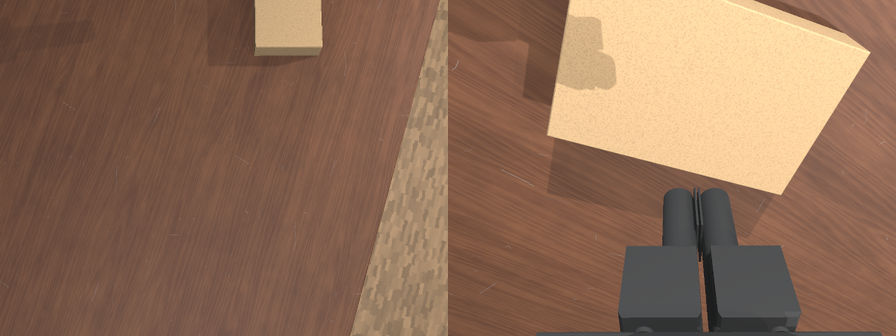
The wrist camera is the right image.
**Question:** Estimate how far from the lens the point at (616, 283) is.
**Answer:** 37.4 cm or so.

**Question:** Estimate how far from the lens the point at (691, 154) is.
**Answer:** 24.7 cm or so.

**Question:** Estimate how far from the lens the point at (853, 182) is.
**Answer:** 31.2 cm or so.

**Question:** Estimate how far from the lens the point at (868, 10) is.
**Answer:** 23.5 cm or so.

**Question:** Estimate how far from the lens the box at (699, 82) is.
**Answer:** 21.9 cm or so.

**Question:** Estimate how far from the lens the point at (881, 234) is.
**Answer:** 34.7 cm or so.

